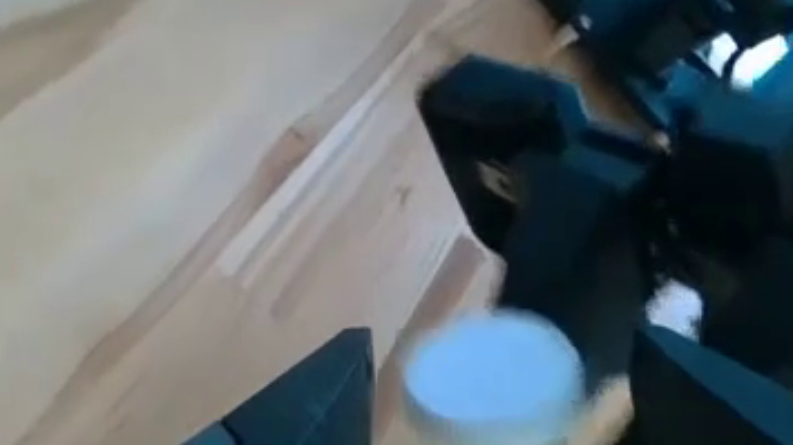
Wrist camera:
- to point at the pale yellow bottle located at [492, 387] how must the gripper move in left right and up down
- left: 0.4 centimetres, down: 0.2 centimetres
